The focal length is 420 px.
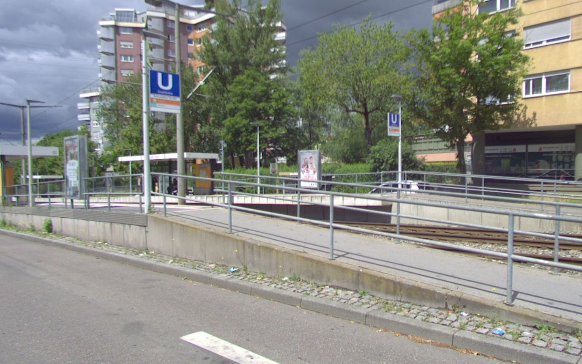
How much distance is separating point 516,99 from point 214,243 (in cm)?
2304

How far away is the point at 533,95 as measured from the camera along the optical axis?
77.4ft

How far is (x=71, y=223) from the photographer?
13285mm

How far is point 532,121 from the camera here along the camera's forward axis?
2351cm

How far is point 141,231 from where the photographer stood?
9.75 m

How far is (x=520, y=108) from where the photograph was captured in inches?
946

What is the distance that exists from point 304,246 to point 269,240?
2.29 ft

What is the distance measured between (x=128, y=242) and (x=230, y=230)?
3.95m

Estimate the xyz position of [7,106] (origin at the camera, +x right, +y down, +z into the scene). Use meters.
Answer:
(-25.83, -6.75, 40.98)

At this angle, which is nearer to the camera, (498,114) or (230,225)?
(230,225)

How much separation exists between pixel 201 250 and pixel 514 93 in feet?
63.5

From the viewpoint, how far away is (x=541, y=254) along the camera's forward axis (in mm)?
8514

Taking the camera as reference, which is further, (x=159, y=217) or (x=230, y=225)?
(x=159, y=217)

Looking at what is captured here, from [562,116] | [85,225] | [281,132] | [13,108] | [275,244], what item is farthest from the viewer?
[281,132]

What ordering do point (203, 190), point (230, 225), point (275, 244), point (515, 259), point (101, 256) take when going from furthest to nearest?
point (203, 190) → point (101, 256) → point (515, 259) → point (230, 225) → point (275, 244)

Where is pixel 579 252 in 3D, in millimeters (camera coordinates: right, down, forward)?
(5902, 1409, 8187)

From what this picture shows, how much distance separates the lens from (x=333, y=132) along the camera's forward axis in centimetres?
5652

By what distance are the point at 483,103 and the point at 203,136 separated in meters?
34.7

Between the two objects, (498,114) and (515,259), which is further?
(498,114)

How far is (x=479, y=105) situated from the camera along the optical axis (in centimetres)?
2252

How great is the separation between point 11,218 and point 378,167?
2124 cm

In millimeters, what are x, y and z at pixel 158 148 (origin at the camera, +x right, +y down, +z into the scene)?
(-16826, -4230, 55730)

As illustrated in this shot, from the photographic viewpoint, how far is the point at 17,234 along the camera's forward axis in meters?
15.8
